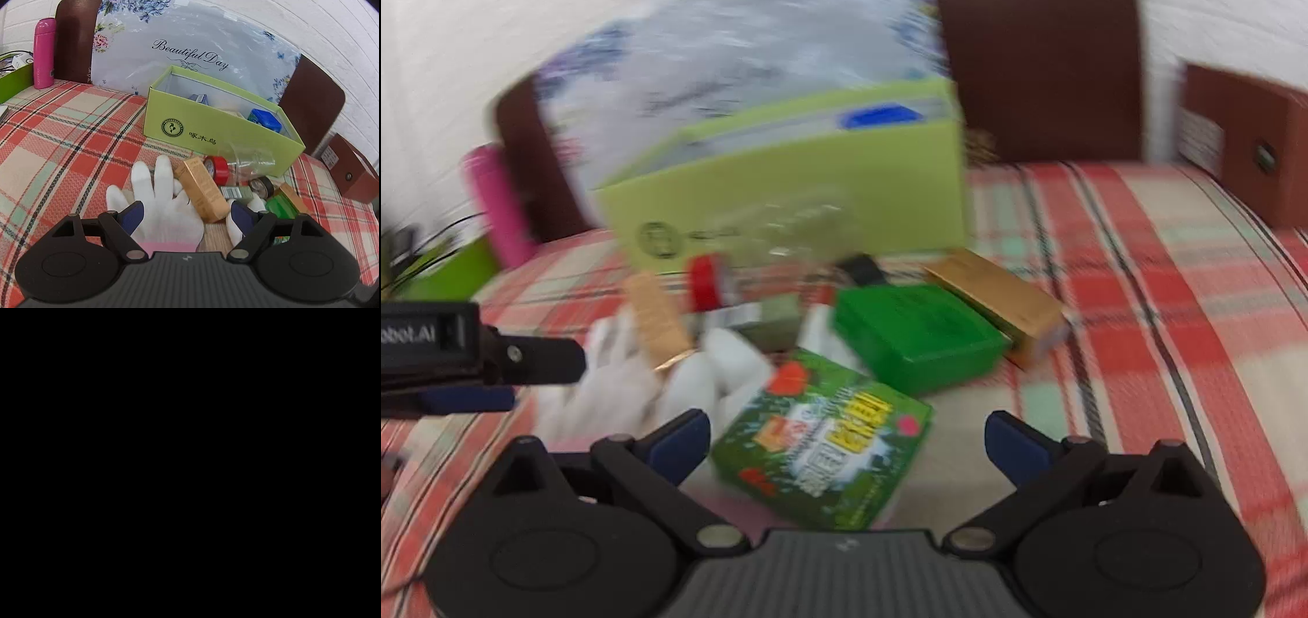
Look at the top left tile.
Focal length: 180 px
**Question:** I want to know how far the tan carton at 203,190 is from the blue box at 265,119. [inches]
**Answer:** 7.9

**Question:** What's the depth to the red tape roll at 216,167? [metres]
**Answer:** 0.225

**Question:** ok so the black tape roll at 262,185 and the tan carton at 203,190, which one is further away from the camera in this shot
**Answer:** black tape roll

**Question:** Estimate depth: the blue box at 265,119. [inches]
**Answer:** 12.0

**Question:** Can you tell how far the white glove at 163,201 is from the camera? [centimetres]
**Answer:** 20.7

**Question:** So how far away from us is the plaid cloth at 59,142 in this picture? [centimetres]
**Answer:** 22.2

